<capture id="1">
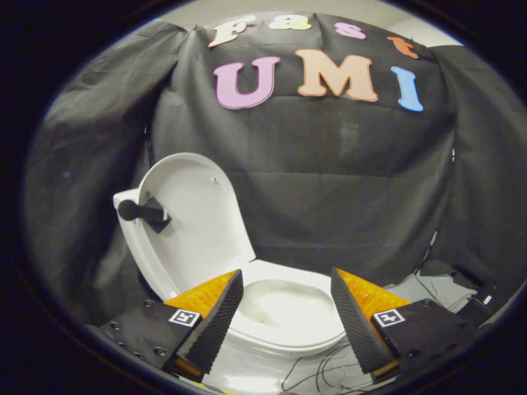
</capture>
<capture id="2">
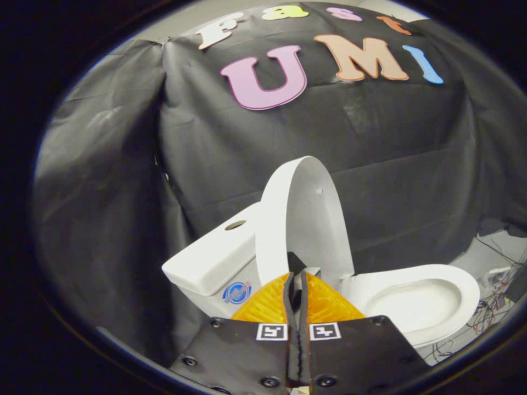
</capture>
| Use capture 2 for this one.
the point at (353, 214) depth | 600 mm |
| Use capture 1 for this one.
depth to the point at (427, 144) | 557 mm |
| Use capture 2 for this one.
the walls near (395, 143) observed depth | 503 mm |
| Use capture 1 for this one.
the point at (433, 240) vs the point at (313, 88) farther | the point at (433, 240) |
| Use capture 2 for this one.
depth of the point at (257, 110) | 572 mm |
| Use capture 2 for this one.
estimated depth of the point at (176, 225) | 550 mm |
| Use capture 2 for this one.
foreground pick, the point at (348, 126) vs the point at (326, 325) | the point at (326, 325) |
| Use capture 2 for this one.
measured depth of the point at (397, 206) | 557 mm |
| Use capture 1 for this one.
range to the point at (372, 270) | 711 mm |
